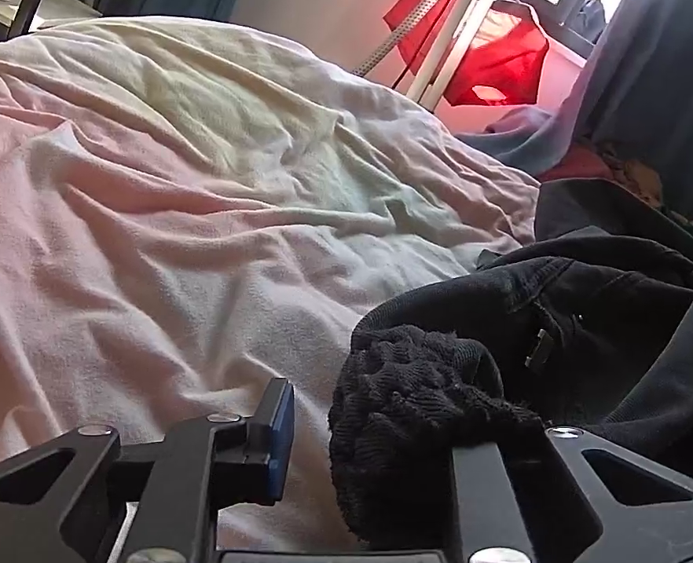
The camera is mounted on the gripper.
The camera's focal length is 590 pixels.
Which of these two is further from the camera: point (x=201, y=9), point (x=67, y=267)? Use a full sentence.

Ranking point (x=201, y=9) and point (x=67, y=267) by depth, the farther comes out as point (x=201, y=9).

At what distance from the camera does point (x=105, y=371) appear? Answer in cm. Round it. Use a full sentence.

The camera's distance to point (x=105, y=371) comes out to 19 cm.

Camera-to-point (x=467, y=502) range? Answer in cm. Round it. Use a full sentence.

The estimated depth of point (x=467, y=502) from the camera is 8 cm.

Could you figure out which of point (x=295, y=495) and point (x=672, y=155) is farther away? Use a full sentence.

Ranking point (x=295, y=495) and point (x=672, y=155) by depth, the farther comes out as point (x=672, y=155).

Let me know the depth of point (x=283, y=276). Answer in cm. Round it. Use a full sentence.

The camera's distance to point (x=283, y=276) comes out to 29 cm.

